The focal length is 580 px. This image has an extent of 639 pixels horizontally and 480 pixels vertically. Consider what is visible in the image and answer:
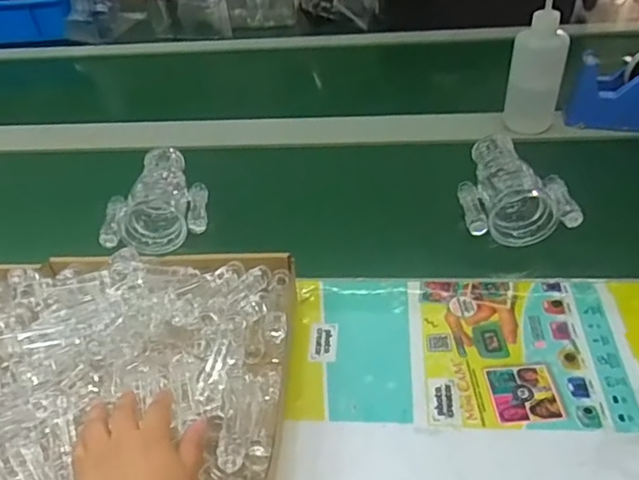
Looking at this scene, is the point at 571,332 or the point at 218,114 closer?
the point at 571,332

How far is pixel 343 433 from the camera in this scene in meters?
0.509

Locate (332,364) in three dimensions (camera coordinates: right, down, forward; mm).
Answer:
(13, 125, 572)

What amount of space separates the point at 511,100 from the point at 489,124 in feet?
0.153

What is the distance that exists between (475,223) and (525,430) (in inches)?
9.96

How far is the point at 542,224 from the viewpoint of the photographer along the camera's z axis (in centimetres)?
67.3

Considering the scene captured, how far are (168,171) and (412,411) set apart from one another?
456 millimetres

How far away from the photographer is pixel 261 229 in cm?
87.9

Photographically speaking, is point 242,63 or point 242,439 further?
point 242,63

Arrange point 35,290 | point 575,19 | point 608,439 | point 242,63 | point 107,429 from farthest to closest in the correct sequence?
point 242,63 → point 575,19 → point 35,290 → point 608,439 → point 107,429

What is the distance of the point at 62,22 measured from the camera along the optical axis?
4.119 ft

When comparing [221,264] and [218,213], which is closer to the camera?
[221,264]

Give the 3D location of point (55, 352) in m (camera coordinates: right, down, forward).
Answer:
(-0.244, 0.105, 0.531)

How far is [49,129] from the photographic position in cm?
105.2

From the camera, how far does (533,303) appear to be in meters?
0.607

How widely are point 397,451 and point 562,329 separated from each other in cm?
22.0

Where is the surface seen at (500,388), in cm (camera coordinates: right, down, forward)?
(17.2, 14.2, 54.0)

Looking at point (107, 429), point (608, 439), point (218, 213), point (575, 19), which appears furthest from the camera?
point (575, 19)

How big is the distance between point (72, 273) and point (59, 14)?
2.832 ft

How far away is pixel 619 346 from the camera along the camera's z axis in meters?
0.561

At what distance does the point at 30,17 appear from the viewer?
1256 mm

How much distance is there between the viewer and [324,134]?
1.074 meters

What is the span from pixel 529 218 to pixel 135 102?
938mm
